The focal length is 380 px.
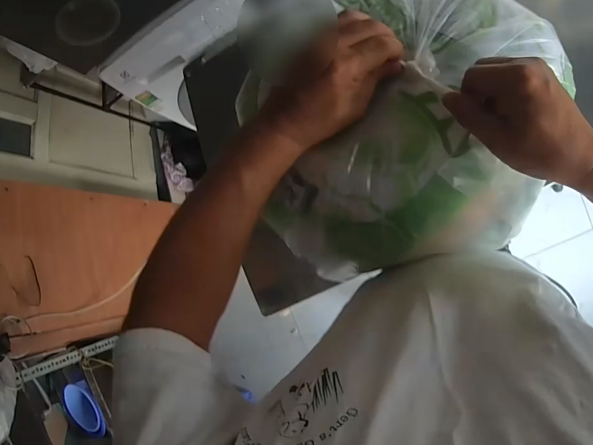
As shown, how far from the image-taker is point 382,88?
317mm

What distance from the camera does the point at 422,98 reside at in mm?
299

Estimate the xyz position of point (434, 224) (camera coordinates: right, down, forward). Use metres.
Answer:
(0.120, 0.001, 0.317)

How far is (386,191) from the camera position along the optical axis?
308mm

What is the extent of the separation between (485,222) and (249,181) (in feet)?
0.723

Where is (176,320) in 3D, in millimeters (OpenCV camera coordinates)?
(-108, 82, 312)

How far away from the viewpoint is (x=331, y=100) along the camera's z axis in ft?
0.953

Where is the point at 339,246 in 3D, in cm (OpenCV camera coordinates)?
(4.1, 2.2, 35.8)

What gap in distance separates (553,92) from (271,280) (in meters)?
0.556

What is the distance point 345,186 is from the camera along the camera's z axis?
32.5 centimetres

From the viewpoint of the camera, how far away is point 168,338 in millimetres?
294

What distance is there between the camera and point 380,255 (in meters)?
0.340

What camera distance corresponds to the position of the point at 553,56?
11.26 inches

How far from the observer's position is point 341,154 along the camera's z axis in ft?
1.070
